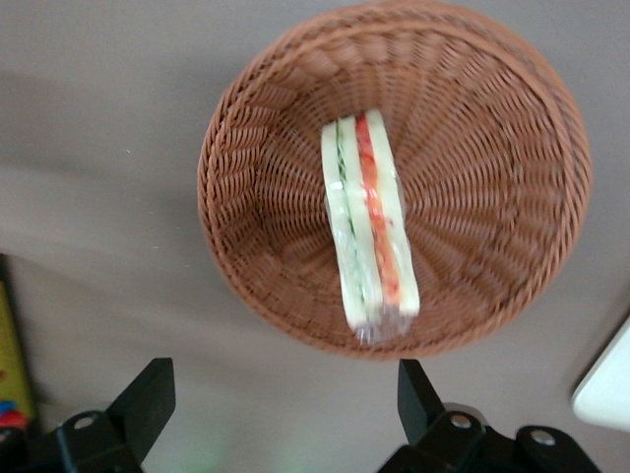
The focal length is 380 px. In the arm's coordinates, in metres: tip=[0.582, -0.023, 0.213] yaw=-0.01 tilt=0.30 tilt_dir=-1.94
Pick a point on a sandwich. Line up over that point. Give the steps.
Sandwich: pixel (369, 232)
Where the gripper would land: (325, 206)
Gap right in the image ≈ 0.036 m
Gap up in the image ≈ 0.012 m (measured in the arm's xy plane; from this camera angle, the point appears below the landing spot)
Image right, in the arm's axes = (cos(yaw), sin(yaw)) = (cos(-0.01), sin(-0.01)) = (1.000, -0.010)
Image up, in the arm's axes = (-sin(yaw), cos(yaw)) = (0.010, 1.000)
Move = gap right × image right + gap up × image up = 0.036 × (1.000, -0.010) + 0.012 × (0.010, 1.000) = (0.036, 0.012) m
Goal = tip + move = (0.582, -0.023) + (0.036, 0.012) = (0.618, -0.011) m
Length of the move = √(0.036² + 0.012²) = 0.038 m
Already lined up (within 0.02 m)? 0.038 ≥ 0.02, so no
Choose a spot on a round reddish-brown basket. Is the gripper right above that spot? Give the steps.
Round reddish-brown basket: pixel (236, 246)
Where the gripper would land: (325, 206)
Gap right in the image ≈ -0.076 m
Gap up in the image ≈ -0.032 m
Image right, in the arm's axes = (cos(yaw), sin(yaw)) = (cos(-0.01), sin(-0.01)) = (1.000, -0.010)
Image up, in the arm's axes = (-sin(yaw), cos(yaw)) = (0.010, 1.000)
Move = gap right × image right + gap up × image up = -0.076 × (1.000, -0.010) + (-0.032) × (0.010, 1.000) = (-0.076, -0.031) m
Goal = tip + move = (0.582, -0.023) + (-0.076, -0.031) = (0.506, -0.054) m
Length of the move = √((-0.076)² + (-0.031)²) = 0.082 m
Lined up (within 0.02 m)? 0.082 ≥ 0.02, so no
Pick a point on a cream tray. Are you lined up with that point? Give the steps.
Cream tray: pixel (605, 394)
Where the gripper would land: (325, 206)
Gap right in the image ≈ 0.308 m
Gap up in the image ≈ -0.219 m
Image right, in the arm's axes = (cos(yaw), sin(yaw)) = (cos(-0.01), sin(-0.01)) = (1.000, -0.010)
Image up, in the arm's axes = (-sin(yaw), cos(yaw)) = (0.010, 1.000)
Move = gap right × image right + gap up × image up = 0.308 × (1.000, -0.010) + (-0.219) × (0.010, 1.000) = (0.306, -0.222) m
Goal = tip + move = (0.582, -0.023) + (0.306, -0.222) = (0.888, -0.245) m
Length of the move = √(0.306² + (-0.222)²) = 0.378 m
Lined up (within 0.02 m)? 0.378 ≥ 0.02, so no
